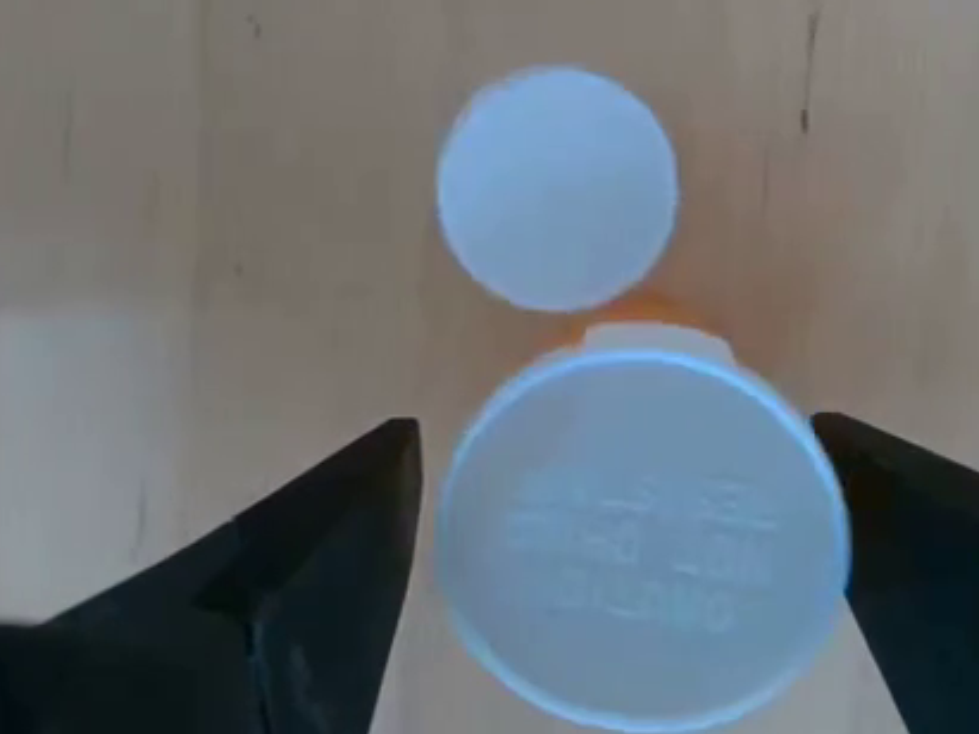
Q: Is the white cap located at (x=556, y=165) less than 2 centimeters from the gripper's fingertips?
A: No
